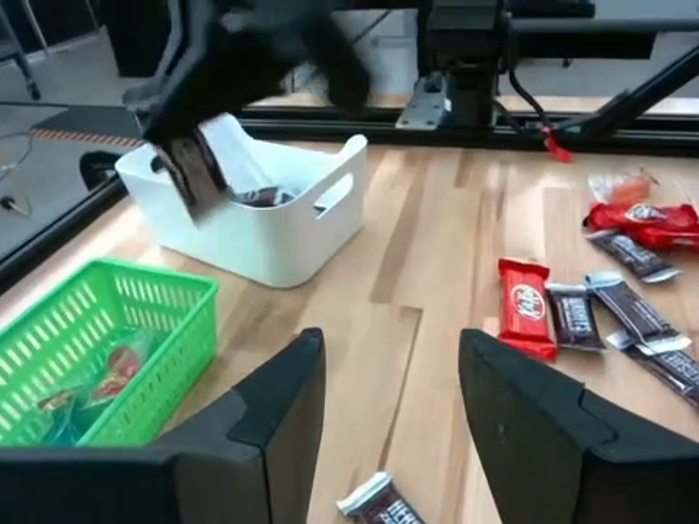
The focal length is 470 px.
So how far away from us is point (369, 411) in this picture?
0.285 metres.
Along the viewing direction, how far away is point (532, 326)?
0.315 metres.
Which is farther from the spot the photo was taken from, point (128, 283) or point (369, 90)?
Point (128, 283).
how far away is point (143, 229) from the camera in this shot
0.475 metres.
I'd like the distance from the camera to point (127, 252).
0.445 metres.
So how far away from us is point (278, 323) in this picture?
0.352 metres.
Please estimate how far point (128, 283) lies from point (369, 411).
0.191 metres.
